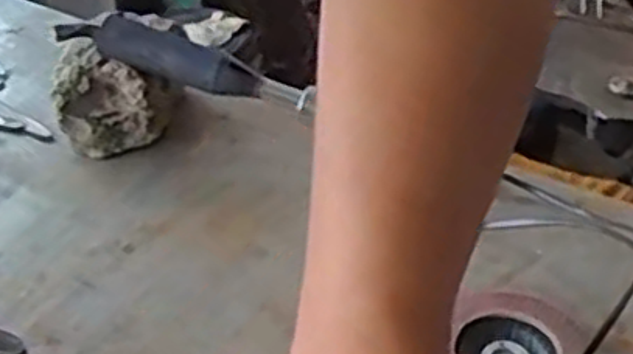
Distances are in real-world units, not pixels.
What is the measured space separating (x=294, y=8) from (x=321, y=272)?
1.659 metres

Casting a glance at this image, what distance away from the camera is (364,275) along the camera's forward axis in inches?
13.07

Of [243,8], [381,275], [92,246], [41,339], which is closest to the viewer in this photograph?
[381,275]

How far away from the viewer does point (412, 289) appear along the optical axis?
0.332 metres

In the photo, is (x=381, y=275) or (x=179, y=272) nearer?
(x=381, y=275)

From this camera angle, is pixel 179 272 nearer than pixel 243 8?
Yes

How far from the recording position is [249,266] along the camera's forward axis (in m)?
0.641

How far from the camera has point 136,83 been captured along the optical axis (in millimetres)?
709

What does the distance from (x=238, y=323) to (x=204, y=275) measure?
0.168 ft

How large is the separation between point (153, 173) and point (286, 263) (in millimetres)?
147

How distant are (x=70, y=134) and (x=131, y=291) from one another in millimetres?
156

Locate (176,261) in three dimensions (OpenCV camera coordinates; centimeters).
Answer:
(-9.4, 5.7, 65.0)

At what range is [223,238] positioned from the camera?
665 millimetres

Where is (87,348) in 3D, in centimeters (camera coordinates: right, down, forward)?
(-14.0, 10.6, 58.9)

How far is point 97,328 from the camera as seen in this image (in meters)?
0.601

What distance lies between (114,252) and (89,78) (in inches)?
5.62

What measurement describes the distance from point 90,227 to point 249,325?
151mm

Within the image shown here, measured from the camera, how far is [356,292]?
332 millimetres

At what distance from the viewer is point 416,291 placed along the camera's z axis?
332mm

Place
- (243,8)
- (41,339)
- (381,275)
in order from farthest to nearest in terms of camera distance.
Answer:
(243,8) → (41,339) → (381,275)

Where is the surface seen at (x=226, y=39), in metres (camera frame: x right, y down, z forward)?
(-0.149, -0.227, 1.593)

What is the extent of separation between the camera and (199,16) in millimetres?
1717

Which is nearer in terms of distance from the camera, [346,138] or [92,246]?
[346,138]
